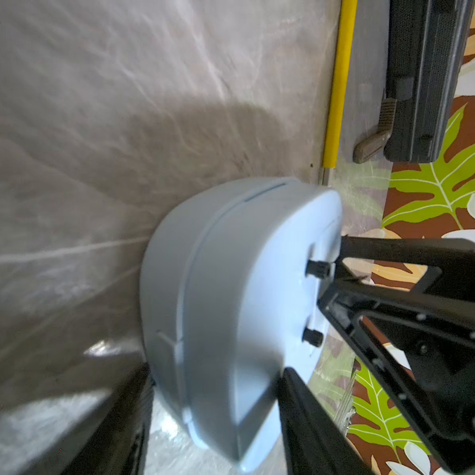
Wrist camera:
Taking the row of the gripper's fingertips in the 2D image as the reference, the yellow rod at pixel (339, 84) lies above it.
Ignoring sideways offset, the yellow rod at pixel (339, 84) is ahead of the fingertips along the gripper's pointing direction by 14 cm.
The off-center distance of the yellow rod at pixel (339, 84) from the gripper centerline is 9 cm right.
